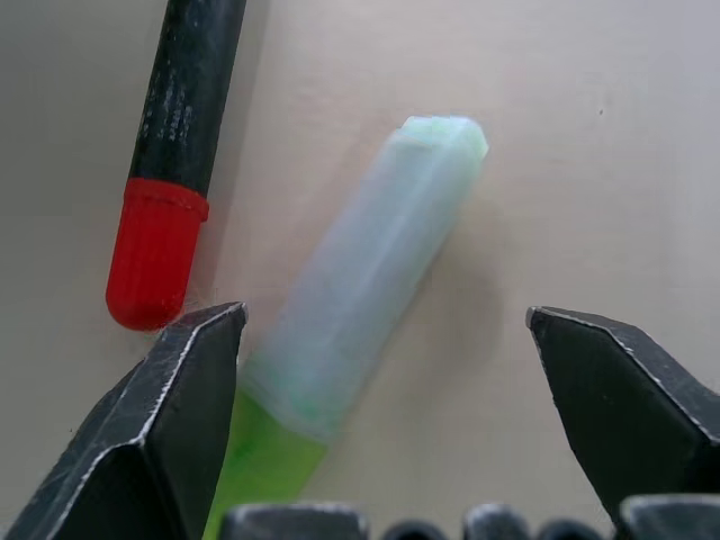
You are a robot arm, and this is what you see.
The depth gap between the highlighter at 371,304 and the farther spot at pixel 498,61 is 2.4 centimeters.
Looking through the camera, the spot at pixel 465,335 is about 11.1 centimeters away.
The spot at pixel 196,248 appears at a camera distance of 10.8 centimeters.
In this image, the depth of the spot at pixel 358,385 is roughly 10.5 centimeters.
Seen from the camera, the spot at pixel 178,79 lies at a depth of 10.2 centimeters.
